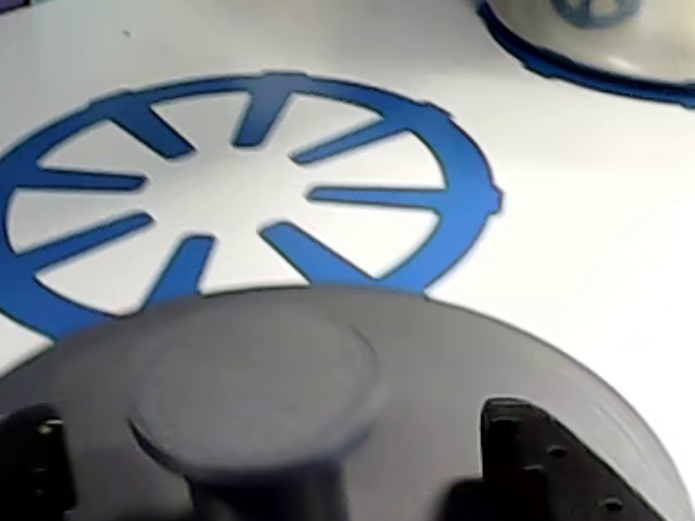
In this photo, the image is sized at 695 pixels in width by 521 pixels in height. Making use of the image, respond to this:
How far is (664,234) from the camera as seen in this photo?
19.2 centimetres

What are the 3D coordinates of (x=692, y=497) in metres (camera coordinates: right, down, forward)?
(0.043, 0.029, 0.139)

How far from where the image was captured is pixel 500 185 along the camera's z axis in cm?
20.8

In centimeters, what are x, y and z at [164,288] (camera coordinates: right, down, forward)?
(-2.9, 0.4, 18.4)

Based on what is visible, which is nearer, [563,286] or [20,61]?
[563,286]

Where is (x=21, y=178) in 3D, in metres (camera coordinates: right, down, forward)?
(-0.062, -0.016, 0.218)

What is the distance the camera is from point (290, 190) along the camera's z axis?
209mm

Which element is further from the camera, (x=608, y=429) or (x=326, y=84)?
(x=326, y=84)

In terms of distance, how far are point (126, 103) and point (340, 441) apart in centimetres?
15.2

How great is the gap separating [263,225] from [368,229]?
18mm

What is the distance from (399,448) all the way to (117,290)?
6.4cm

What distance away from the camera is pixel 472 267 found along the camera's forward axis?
0.609ft

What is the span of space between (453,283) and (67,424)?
0.066 m

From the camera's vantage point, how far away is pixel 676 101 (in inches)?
9.28

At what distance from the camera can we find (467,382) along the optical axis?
152 millimetres

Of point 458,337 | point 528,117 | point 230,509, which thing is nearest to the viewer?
point 230,509

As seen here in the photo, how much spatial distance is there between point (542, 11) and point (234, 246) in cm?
9.7

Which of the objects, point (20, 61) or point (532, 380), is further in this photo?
point (20, 61)

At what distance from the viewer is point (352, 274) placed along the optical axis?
18.5 centimetres

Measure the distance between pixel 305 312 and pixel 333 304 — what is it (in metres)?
0.039

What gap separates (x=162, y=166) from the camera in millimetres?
219

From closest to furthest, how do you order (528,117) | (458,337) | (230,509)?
(230,509) → (458,337) → (528,117)

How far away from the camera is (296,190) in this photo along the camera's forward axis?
0.209 metres
